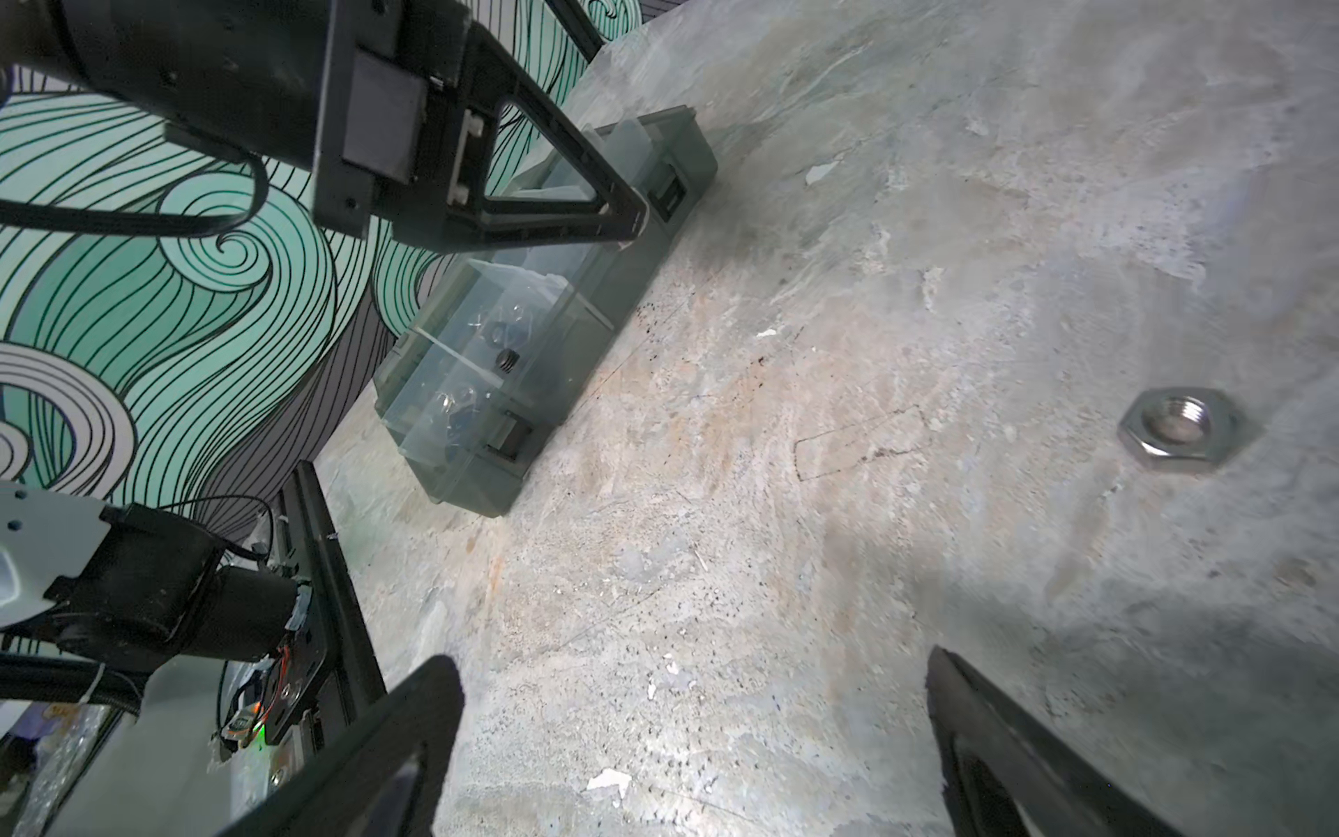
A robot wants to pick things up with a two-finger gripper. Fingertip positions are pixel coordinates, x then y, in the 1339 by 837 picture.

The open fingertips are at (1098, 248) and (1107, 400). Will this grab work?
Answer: No

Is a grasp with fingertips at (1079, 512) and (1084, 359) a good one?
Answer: No

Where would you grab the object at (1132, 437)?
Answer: [[1077, 417], [1281, 460]]

